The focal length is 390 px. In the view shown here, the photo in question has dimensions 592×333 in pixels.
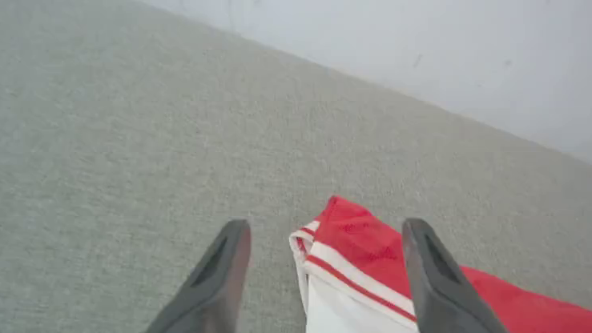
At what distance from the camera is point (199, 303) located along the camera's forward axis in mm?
77

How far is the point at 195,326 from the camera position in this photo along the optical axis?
7.2cm

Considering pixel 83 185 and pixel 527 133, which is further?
pixel 527 133

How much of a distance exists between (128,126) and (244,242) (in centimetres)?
18.8

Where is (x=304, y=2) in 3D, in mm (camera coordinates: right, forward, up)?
(13, 537, 216)

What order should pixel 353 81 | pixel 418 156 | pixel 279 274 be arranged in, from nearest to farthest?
pixel 279 274
pixel 418 156
pixel 353 81

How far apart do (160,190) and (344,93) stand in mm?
220

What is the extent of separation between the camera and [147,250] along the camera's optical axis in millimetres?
197

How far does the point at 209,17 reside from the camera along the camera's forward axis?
22.30 inches

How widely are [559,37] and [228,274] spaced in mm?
620

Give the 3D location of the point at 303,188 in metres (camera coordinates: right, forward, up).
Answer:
(0.005, 0.258, -0.015)

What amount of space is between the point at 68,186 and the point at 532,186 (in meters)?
0.383

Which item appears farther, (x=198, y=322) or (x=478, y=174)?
(x=478, y=174)

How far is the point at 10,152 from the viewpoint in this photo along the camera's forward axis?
0.723 feet

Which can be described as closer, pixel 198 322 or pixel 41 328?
pixel 198 322

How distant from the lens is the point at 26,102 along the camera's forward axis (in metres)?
0.251

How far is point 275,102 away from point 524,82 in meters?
0.445

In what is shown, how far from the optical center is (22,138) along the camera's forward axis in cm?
22.9

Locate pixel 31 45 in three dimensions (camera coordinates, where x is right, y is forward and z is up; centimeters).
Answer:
(-18.3, 29.7, 8.4)

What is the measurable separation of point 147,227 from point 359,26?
0.438 metres

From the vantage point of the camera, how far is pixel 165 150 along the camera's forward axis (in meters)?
0.250

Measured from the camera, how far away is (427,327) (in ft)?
0.257

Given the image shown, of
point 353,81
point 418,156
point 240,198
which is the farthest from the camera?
point 353,81
